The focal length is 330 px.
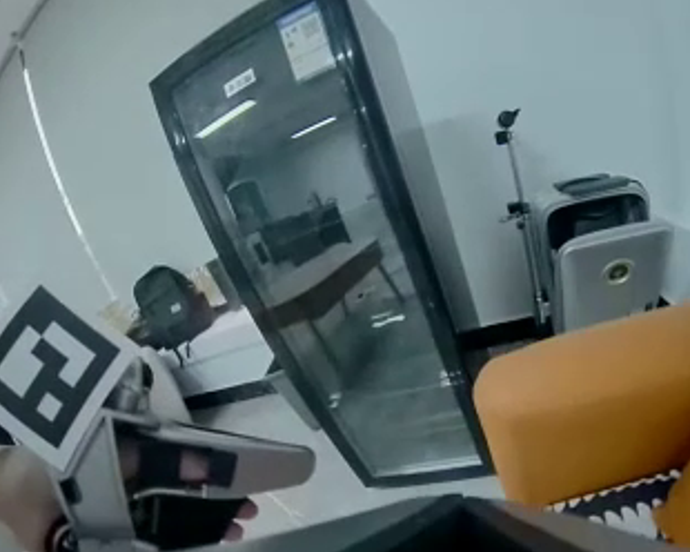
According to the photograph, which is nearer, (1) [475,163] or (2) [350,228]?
(2) [350,228]

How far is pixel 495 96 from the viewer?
2.922ft

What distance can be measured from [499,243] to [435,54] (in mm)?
621

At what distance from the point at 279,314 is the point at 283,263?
0.108 meters

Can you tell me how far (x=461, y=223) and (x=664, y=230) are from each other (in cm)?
62.6

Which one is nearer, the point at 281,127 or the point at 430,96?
the point at 281,127

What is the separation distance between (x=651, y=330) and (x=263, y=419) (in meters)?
1.579

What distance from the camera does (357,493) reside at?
89.3 centimetres

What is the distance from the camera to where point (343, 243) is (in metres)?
0.594

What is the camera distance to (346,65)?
0.472 m

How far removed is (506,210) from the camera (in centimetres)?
98.3

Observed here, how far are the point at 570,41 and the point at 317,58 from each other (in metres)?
0.777

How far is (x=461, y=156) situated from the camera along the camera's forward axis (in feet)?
3.254

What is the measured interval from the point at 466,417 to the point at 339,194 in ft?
1.630

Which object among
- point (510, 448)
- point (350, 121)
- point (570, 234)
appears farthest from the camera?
point (570, 234)

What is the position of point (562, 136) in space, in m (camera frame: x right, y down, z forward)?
(0.597, -0.443, 0.837)

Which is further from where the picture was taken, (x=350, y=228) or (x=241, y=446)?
(x=350, y=228)

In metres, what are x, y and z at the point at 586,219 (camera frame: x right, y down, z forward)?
(0.611, -0.177, 0.734)

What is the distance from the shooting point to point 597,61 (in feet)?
2.364

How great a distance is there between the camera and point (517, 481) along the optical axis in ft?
0.850

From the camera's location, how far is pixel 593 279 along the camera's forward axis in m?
0.635

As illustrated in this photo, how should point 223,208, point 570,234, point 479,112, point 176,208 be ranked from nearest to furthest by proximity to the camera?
point 223,208 → point 570,234 → point 479,112 → point 176,208

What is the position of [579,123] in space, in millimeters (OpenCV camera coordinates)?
(635, -484, 800)
